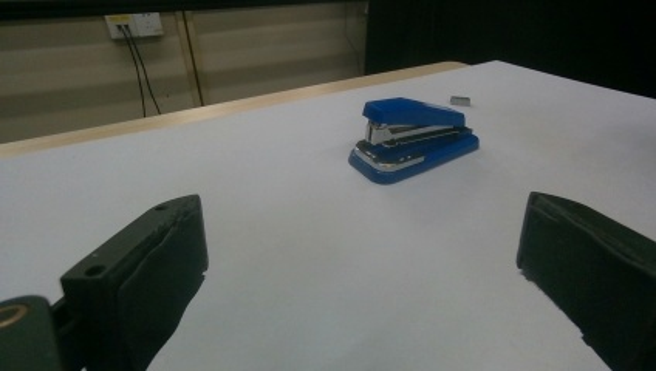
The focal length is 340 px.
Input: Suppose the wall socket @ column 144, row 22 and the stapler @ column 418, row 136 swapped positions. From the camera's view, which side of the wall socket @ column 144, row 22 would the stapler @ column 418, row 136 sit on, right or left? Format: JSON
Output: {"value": "left"}
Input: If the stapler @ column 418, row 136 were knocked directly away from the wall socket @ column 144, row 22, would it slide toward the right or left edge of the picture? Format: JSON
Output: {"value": "right"}
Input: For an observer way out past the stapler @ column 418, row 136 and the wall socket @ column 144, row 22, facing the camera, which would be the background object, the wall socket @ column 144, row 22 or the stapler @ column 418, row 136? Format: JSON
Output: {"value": "the stapler"}
